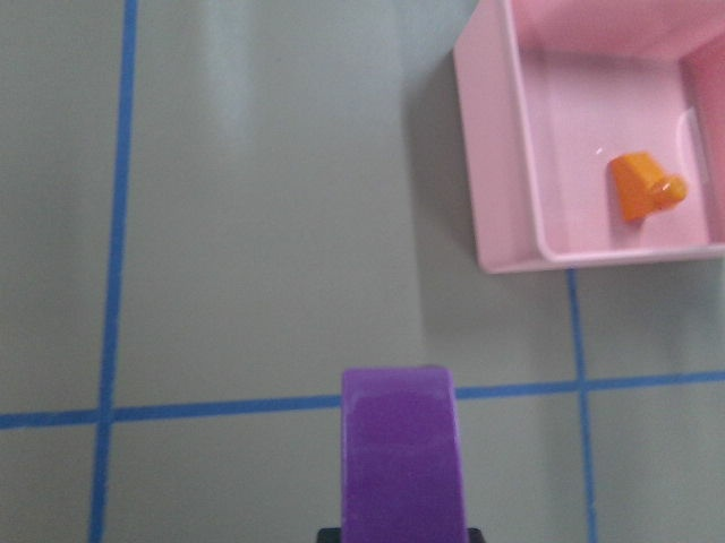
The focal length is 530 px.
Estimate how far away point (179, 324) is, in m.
0.414
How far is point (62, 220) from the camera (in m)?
0.404
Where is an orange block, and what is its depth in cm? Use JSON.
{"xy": [648, 191], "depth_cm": 48.6}
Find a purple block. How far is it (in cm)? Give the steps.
Location: (401, 451)
Endpoints: (342, 454), (459, 454)
Apparent size = 459 − 342 = 117 px
True size ≈ 2.9 cm
Distance = focal length × true size ÷ apparent size = 530 × 2.9 ÷ 117 = 13.1 cm
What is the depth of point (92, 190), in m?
0.413
